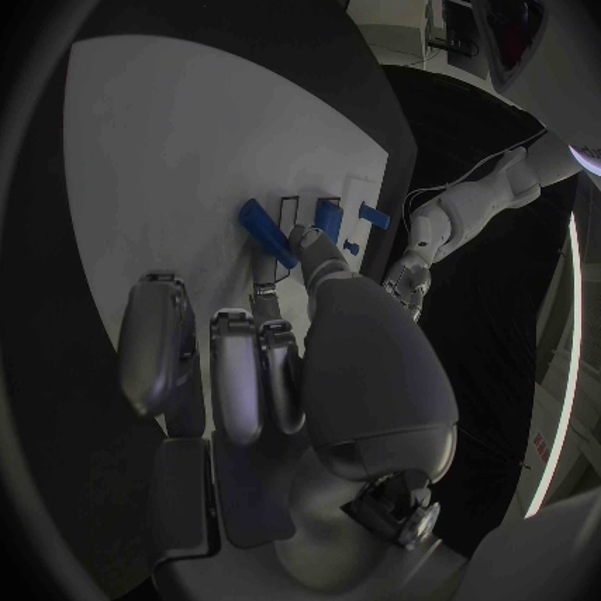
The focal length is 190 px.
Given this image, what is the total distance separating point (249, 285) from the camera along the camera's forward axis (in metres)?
0.149

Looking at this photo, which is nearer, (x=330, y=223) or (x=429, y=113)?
(x=330, y=223)

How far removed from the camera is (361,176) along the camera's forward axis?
22.9 centimetres

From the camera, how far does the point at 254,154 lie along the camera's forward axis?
0.345 ft

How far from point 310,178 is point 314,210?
0.028 meters

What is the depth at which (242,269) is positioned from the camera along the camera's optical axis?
13.7 centimetres

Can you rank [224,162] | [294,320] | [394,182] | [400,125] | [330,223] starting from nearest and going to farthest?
[224,162], [330,223], [294,320], [400,125], [394,182]

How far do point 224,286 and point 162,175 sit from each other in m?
0.073

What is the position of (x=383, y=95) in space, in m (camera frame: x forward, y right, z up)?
(0.198, 0.120, 0.244)

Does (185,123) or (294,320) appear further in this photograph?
(294,320)

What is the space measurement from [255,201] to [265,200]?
0.017 meters

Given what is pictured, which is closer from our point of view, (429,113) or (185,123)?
(185,123)

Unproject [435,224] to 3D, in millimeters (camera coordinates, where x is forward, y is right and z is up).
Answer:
(314, 275, 124)

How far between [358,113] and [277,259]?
0.566 feet

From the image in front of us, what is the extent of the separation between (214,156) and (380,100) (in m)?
0.258

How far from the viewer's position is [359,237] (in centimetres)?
29.4

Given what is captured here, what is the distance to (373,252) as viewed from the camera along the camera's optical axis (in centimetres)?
43.4

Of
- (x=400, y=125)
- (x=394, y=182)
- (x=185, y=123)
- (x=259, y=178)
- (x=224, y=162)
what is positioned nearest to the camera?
(x=185, y=123)

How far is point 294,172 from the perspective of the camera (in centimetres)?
13.8

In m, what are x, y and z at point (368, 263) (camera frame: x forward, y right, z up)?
(0.423, 0.158, 0.069)

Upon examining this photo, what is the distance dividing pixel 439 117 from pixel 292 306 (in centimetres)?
139.9

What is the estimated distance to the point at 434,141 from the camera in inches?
33.83

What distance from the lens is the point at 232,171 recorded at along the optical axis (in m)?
0.099
